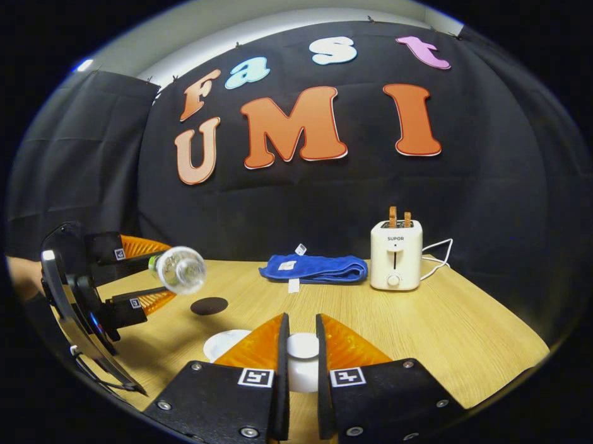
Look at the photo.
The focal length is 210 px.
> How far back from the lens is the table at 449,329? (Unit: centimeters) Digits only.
21.4
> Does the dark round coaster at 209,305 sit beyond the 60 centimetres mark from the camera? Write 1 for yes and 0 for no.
0
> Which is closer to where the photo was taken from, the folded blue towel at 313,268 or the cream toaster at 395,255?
cream toaster
